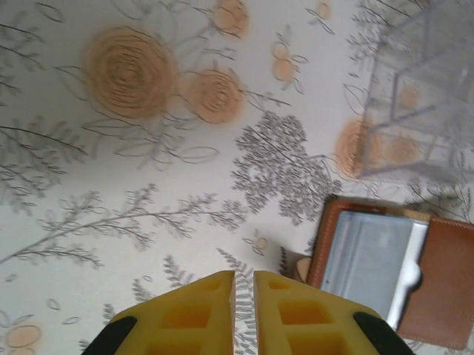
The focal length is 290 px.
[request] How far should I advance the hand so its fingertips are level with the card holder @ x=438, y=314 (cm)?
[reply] 8.8 cm
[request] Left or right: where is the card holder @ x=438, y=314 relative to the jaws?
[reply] right
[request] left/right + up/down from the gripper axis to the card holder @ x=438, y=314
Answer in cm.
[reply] 15.7 cm to the right, 12.6 cm down
